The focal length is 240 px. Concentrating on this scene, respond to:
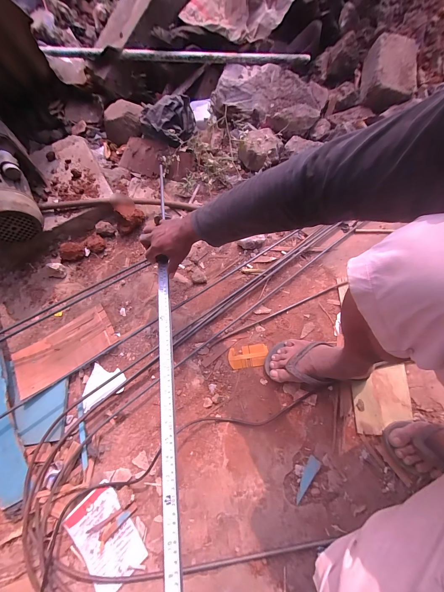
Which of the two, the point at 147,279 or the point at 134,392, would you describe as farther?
the point at 147,279

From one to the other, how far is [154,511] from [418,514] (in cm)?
48.4

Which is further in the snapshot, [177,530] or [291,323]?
[291,323]

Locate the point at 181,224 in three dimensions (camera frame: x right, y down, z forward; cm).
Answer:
(-7.9, -14.0, 46.3)

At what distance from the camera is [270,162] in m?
0.767

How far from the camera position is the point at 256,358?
612 millimetres

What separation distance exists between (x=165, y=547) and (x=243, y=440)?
25.1 cm

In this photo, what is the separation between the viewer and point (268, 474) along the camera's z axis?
0.519 meters

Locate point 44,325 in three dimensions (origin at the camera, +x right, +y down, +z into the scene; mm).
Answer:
(-499, 83, 665)

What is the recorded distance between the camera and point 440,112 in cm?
19.1

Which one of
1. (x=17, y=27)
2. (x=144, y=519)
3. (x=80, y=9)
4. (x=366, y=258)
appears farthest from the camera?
(x=80, y=9)

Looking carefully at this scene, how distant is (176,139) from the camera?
2.570ft

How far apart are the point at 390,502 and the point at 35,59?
1532mm

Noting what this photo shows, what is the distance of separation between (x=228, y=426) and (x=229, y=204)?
0.491 m

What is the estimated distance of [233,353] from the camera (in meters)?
0.619

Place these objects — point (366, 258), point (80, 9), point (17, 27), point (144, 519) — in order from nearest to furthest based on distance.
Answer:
point (366, 258), point (144, 519), point (17, 27), point (80, 9)

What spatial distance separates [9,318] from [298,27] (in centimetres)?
138.2

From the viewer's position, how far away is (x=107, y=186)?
0.744 meters

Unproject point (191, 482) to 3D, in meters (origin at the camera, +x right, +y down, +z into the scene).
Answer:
(-0.066, 0.411, 0.522)

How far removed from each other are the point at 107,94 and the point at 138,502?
131.3 centimetres

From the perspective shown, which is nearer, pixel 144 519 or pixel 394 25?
pixel 144 519

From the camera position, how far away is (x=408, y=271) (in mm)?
191

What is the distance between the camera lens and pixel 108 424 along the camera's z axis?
573mm
